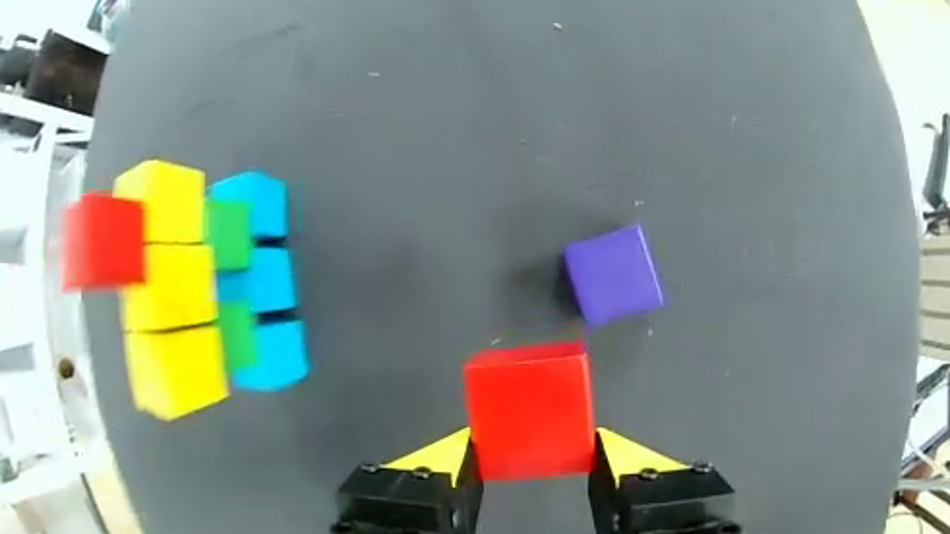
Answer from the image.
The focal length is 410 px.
In image terms, the vertical direction the red cube at [529, 407] must move to reach the purple cube at [614, 275] is up.
Relative to the red cube at [529, 407], the purple cube at [614, 275] in camera depth is farther.
